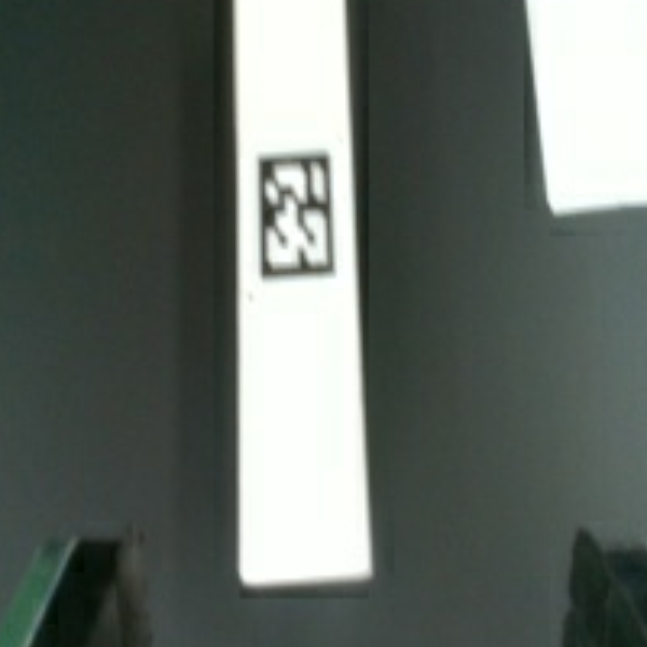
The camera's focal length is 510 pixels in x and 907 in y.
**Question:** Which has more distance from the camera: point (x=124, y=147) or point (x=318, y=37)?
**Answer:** point (x=124, y=147)

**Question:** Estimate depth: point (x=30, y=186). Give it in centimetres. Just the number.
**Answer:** 16.6

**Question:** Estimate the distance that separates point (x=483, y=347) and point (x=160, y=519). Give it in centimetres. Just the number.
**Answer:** 10.2

